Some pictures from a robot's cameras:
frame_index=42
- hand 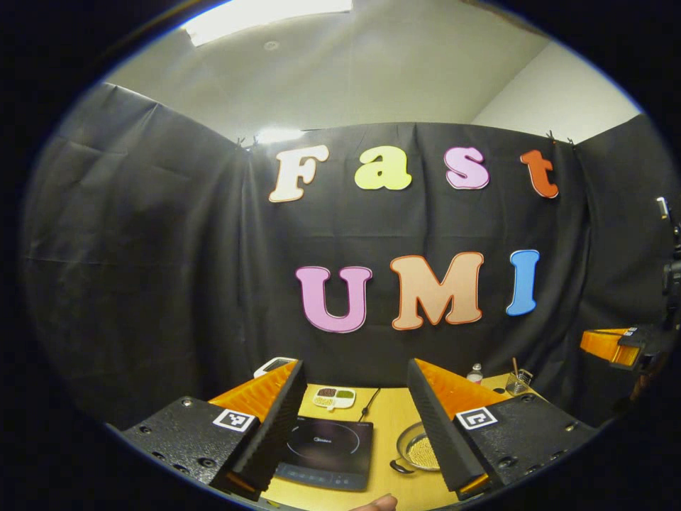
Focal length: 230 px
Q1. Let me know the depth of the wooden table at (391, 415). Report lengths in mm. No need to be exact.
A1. 579 mm

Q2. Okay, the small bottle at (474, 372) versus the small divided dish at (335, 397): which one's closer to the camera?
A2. the small bottle

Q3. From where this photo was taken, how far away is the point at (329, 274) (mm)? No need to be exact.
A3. 845 mm

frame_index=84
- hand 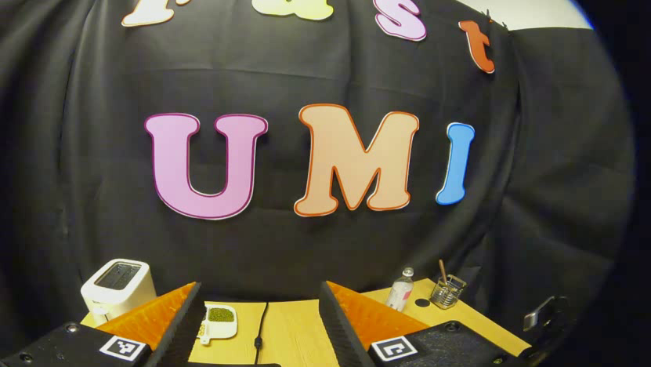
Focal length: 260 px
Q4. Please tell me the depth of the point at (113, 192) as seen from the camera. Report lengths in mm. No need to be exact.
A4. 478 mm

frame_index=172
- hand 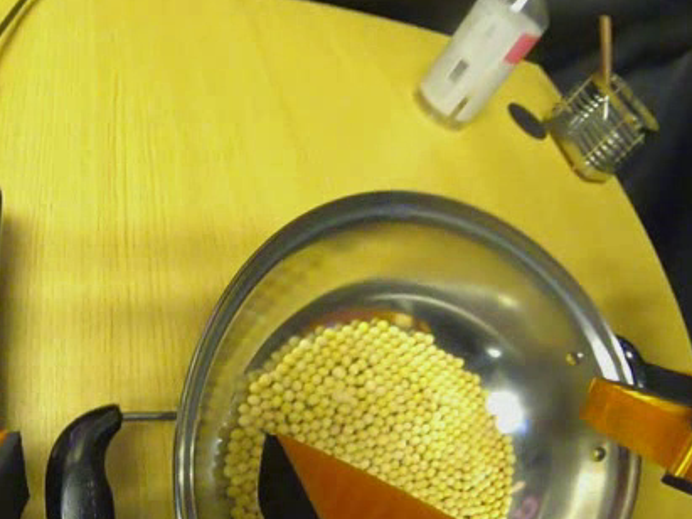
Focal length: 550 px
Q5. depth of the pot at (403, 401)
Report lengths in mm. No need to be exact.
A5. 280 mm

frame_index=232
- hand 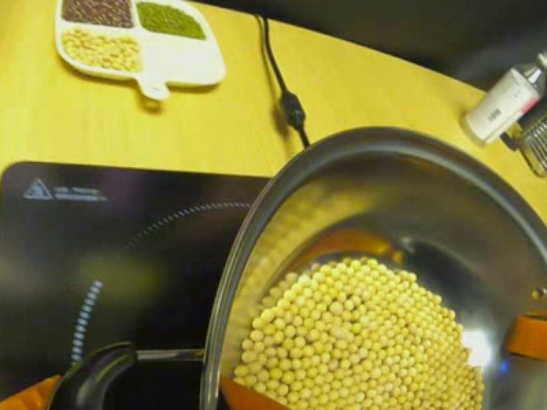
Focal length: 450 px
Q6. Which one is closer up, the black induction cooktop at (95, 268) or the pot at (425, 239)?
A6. the black induction cooktop

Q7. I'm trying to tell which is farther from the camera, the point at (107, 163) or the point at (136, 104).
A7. the point at (136, 104)

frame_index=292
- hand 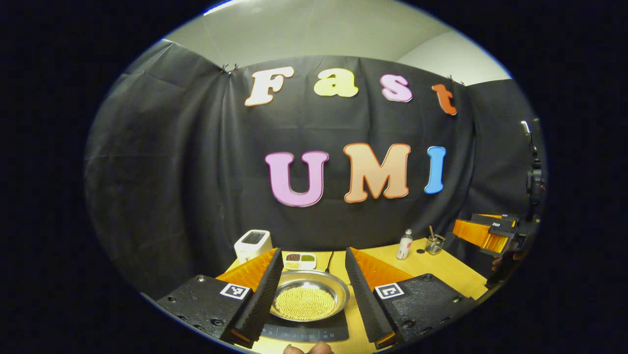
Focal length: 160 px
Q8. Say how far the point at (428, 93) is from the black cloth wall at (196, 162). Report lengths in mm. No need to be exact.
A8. 1344 mm

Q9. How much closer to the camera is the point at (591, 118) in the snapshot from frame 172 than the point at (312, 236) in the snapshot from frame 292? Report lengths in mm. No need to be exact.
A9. 258 mm

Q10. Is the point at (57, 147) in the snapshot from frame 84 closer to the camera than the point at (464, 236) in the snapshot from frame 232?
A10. no

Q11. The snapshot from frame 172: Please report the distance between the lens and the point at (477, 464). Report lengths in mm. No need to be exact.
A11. 285 mm

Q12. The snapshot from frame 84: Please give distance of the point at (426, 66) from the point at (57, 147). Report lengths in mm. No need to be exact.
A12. 1109 mm

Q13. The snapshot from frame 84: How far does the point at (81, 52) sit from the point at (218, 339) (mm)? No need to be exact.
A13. 977 mm

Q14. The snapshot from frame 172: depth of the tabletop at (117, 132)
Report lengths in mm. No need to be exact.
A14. 295 mm

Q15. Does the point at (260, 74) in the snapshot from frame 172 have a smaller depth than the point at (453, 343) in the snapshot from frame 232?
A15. no

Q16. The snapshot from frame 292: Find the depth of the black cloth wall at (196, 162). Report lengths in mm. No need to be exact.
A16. 609 mm

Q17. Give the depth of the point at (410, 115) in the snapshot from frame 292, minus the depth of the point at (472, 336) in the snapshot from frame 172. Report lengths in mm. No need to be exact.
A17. 327 mm

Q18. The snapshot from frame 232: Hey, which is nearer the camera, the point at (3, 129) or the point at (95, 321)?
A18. the point at (95, 321)

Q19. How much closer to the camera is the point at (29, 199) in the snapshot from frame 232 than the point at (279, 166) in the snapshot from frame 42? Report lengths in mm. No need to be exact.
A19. 759 mm

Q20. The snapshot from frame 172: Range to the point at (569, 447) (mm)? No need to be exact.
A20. 291 mm

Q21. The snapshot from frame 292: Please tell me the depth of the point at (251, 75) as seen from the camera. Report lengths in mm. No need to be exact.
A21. 701 mm

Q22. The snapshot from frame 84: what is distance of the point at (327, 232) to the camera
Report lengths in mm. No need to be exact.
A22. 658 mm

